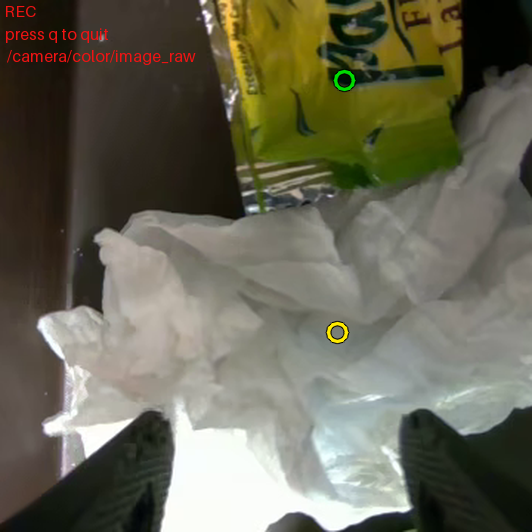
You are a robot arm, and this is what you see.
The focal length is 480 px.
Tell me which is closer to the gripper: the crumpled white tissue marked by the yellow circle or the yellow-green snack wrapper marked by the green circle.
Should be the crumpled white tissue.
